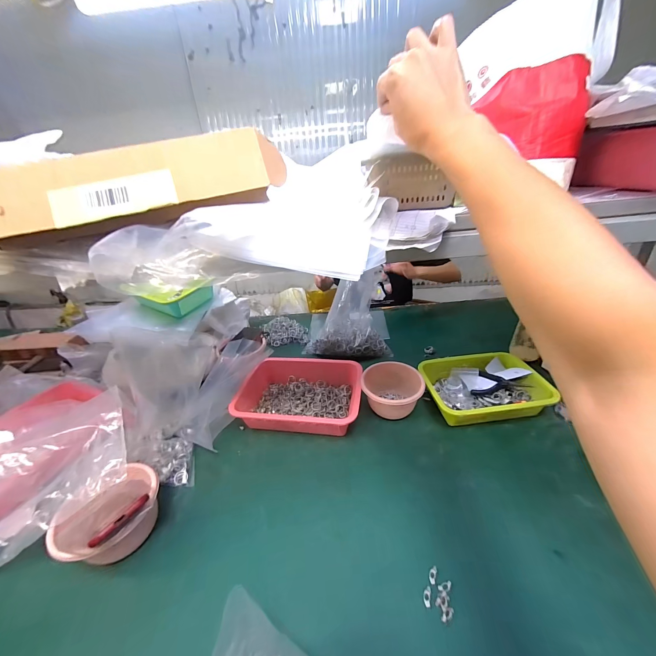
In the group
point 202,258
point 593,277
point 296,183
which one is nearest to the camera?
point 593,277

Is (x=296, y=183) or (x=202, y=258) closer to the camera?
(x=202, y=258)

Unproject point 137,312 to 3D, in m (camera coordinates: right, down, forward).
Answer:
(-0.595, -0.048, 0.883)

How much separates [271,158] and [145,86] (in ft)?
6.551

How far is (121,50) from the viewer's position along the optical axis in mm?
1545

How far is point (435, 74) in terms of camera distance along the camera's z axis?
0.249 meters

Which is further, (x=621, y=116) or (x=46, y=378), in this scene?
(x=46, y=378)

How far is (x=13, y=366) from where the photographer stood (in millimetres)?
814

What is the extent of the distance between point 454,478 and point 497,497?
0.246 feet

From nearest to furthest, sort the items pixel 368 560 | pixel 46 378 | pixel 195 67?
pixel 368 560 < pixel 46 378 < pixel 195 67

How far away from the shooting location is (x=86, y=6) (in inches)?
25.70

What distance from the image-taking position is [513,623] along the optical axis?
1.244 ft

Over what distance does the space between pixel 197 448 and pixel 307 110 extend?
74.59 inches

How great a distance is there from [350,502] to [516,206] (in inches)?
21.72

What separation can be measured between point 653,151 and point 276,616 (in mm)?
876

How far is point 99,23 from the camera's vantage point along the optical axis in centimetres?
146.2

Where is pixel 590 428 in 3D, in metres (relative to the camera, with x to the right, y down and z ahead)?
(0.149, 0.057, 0.161)

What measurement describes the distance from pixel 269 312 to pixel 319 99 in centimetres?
132.9

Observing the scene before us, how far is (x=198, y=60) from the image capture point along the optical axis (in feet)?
5.116

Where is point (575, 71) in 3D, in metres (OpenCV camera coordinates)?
(0.362, -0.377, 0.415)

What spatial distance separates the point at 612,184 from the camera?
1.519ft

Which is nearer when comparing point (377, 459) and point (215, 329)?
point (377, 459)

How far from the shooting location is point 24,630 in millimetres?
428
